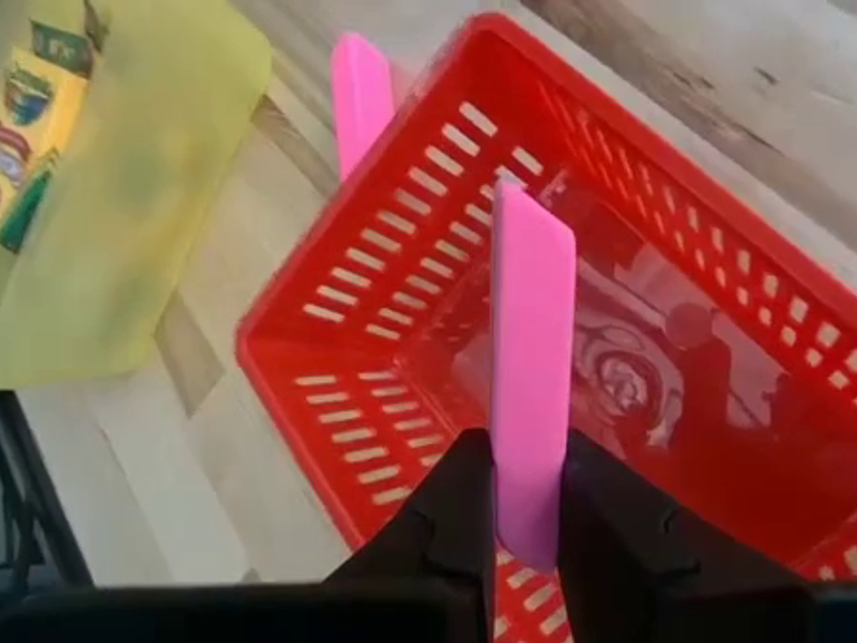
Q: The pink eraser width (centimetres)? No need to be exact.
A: 1
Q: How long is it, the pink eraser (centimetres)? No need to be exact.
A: 5
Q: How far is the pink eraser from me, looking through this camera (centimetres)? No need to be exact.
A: 9
